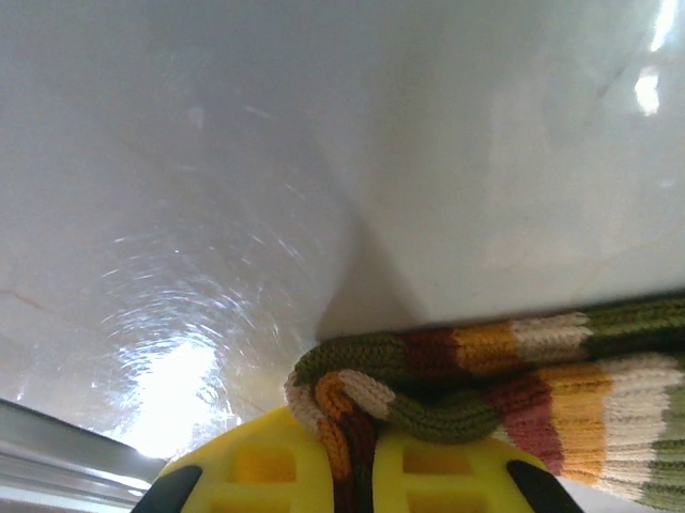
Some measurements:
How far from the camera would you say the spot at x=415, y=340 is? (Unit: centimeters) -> 6.2 centimeters
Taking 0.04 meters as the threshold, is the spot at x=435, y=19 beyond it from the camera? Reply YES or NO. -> NO
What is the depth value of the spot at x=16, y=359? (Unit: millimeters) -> 75 millimeters
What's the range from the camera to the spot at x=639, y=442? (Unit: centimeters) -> 7.1 centimeters
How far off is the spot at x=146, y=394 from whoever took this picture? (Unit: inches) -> 3.5 inches
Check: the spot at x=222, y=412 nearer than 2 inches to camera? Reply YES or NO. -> NO
